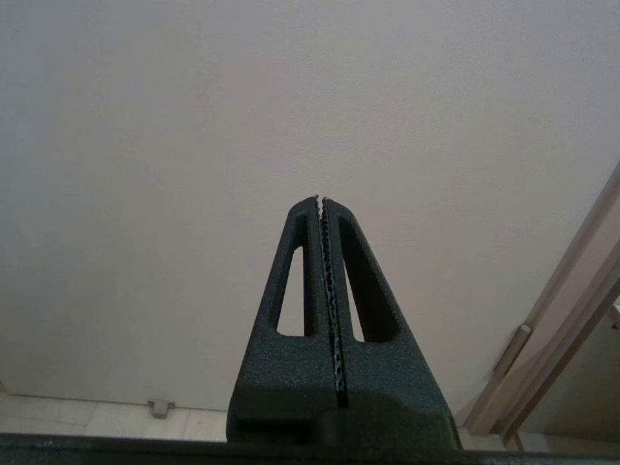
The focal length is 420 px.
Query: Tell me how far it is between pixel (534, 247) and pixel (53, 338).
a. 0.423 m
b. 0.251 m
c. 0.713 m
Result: c
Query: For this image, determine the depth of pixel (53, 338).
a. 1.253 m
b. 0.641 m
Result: b
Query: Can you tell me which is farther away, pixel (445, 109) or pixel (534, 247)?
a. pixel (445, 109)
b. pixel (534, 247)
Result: b
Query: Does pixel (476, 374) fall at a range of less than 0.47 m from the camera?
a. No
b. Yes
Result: a
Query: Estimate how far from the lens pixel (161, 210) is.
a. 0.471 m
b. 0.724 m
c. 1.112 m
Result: a
